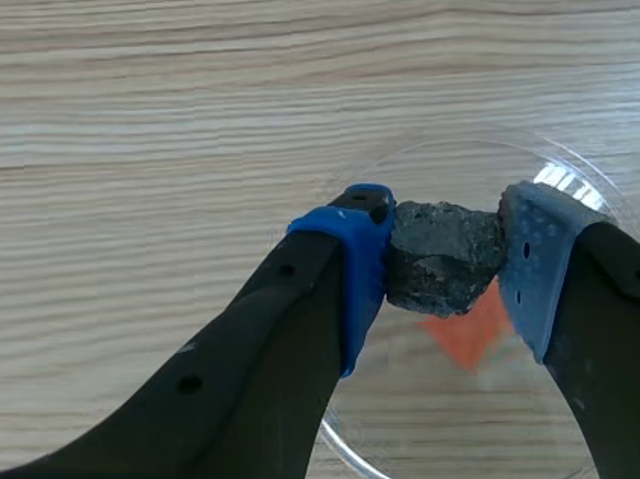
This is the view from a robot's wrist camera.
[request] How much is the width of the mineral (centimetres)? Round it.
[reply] 3 cm.
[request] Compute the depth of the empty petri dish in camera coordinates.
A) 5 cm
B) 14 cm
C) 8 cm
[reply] B
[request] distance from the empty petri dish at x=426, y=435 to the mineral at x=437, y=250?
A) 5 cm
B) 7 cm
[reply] A
